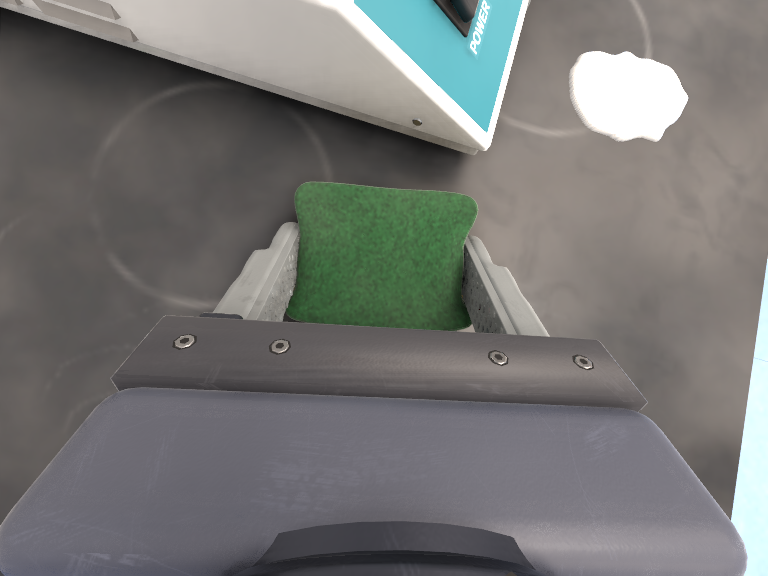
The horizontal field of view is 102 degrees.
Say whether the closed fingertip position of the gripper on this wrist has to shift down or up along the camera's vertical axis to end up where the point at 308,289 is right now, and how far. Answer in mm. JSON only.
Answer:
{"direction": "down", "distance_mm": 22}

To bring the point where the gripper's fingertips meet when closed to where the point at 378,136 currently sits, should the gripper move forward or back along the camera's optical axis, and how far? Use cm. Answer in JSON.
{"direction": "forward", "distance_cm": 2.0}

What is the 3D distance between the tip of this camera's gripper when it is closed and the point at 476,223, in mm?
60

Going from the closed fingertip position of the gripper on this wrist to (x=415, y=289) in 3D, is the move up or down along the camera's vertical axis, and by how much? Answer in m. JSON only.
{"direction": "down", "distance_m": 0.022}

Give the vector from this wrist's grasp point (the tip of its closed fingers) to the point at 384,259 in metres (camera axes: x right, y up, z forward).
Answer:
(0.002, -0.009, -0.020)

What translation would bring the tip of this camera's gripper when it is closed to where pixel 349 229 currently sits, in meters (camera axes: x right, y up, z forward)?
(-0.014, 0.005, -0.020)

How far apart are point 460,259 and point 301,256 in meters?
0.073

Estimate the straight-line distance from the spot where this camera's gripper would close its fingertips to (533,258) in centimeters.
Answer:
8.9

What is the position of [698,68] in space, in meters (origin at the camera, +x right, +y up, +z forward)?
(0.202, 0.141, 0.202)

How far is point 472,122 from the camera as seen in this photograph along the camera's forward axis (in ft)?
0.488

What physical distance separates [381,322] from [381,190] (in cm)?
6.1

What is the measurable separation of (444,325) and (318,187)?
85 mm

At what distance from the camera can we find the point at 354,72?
0.437 ft

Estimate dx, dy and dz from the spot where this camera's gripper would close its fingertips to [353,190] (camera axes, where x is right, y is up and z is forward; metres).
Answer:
(-0.013, 0.023, -0.018)

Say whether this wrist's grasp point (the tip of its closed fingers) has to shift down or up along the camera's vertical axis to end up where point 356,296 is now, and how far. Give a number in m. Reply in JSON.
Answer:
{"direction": "down", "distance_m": 0.025}

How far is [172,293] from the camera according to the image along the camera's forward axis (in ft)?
0.543

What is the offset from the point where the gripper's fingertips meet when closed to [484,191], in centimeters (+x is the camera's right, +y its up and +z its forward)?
(6.0, 3.5, 2.1)

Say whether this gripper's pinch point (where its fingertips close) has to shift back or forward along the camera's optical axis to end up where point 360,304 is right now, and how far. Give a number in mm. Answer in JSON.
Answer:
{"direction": "back", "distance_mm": 23}

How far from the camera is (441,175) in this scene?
183 mm

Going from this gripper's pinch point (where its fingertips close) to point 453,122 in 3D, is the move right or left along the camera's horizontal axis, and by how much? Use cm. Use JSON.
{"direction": "right", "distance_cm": 3.4}
